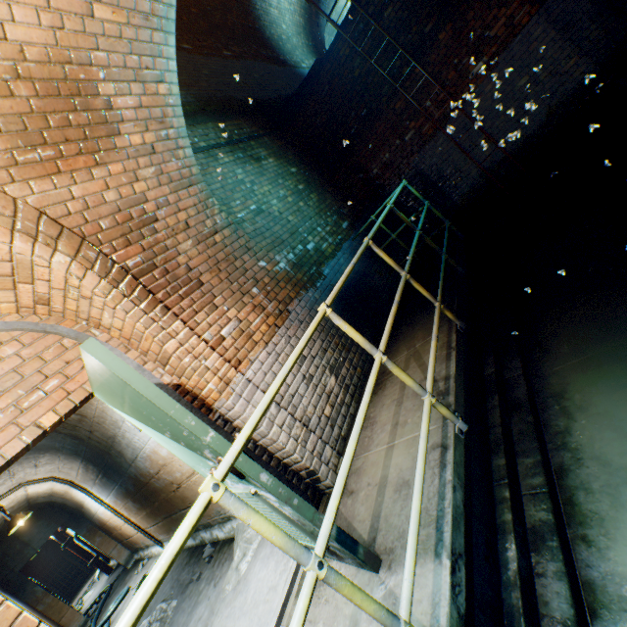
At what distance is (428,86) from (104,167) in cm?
606

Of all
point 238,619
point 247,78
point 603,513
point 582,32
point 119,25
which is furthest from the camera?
point 247,78

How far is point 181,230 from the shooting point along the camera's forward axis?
3270mm

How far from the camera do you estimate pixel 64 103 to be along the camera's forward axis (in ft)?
7.37

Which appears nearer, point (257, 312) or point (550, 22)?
point (257, 312)

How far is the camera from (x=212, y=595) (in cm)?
339

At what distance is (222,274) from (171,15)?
2328 millimetres

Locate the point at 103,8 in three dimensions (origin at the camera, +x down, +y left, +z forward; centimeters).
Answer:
(-220, 151, 226)

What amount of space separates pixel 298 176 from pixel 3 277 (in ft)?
16.9

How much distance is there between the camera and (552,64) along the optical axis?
5254mm

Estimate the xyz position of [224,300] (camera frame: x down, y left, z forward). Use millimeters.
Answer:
(-143, 962, 3400)

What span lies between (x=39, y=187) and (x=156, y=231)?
0.92 meters

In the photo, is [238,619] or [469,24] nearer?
[238,619]

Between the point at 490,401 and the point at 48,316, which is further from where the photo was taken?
the point at 490,401

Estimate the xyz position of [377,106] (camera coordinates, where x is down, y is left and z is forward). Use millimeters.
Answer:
(-4265, -1321, 6453)

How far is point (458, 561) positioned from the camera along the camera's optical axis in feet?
5.23

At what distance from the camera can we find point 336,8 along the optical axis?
50.6ft

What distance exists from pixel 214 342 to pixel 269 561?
211cm

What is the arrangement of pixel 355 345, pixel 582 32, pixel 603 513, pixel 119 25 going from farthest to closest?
1. pixel 582 32
2. pixel 355 345
3. pixel 119 25
4. pixel 603 513

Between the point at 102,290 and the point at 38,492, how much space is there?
742 centimetres

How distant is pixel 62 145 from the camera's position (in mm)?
2291

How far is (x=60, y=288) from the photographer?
2.31m

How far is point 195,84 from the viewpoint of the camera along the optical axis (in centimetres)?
601
